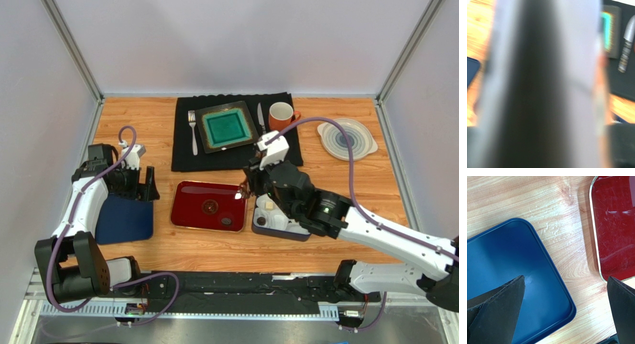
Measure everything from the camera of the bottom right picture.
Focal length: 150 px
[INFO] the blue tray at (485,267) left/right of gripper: Left
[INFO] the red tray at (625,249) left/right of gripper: Right
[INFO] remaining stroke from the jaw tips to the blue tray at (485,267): 0.041 meters
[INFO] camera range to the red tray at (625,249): 0.257 meters
